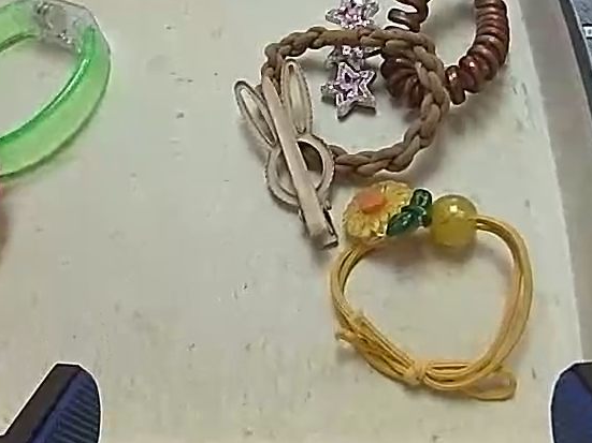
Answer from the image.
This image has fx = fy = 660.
Q: Moving the jewelry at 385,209 the least distance sideways to touch a side border, which border, right or left, would it touch? Return JSON.
A: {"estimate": "right"}
Q: Would panning the wrist camera slightly left bring the jewelry nearer the image centre? Return JSON.
A: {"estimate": "no"}
Q: If the tray at 146,259 were pushed a little toward the left edge of the frame, would it get farther from the centre? Return JSON.
A: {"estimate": "yes"}
